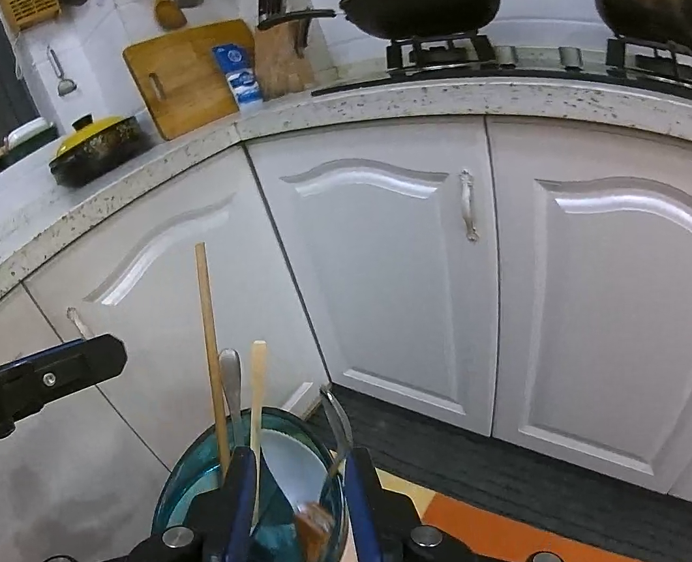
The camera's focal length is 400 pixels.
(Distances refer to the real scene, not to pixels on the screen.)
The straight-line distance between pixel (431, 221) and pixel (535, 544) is nineteen inches.
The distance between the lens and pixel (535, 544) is nine inches.
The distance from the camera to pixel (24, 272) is sixteen inches.
